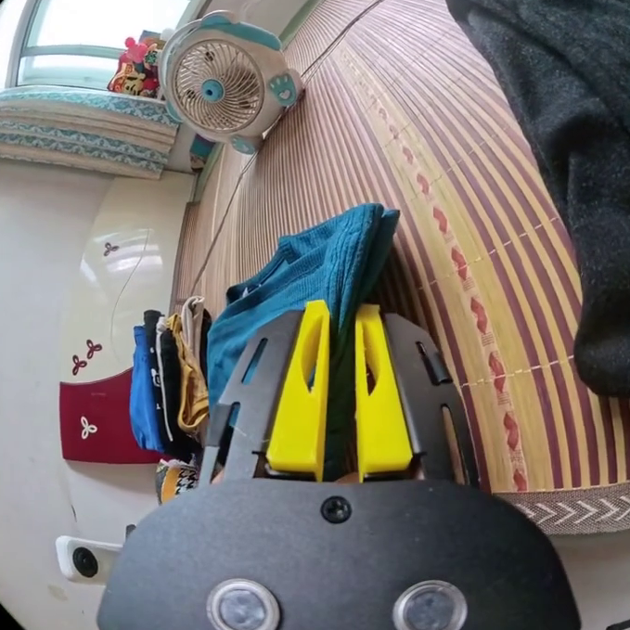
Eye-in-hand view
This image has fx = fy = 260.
What is the depth separation between point (557, 400) and point (456, 187), the farther of the two? I need it in millimetres.
=> 53 millimeters
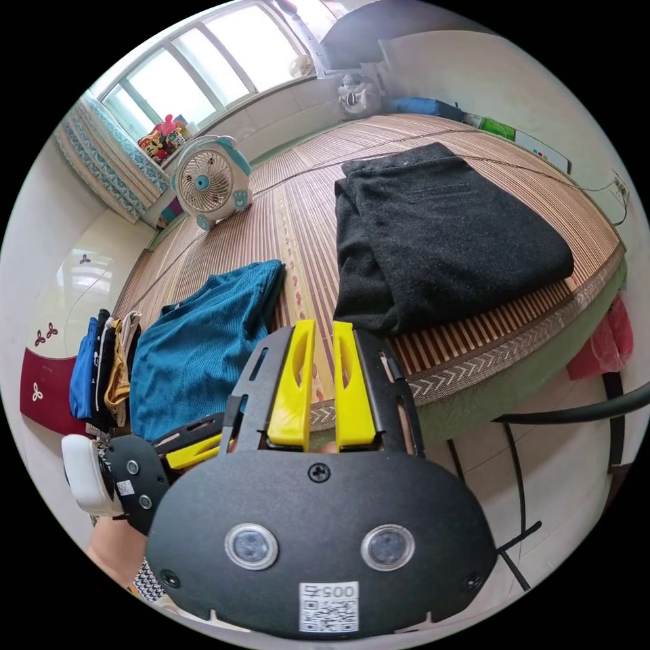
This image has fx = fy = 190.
What is the depth separation between point (450, 398) and point (222, 176), the farther of the two? I need it in millimetres.
=> 244 millimeters
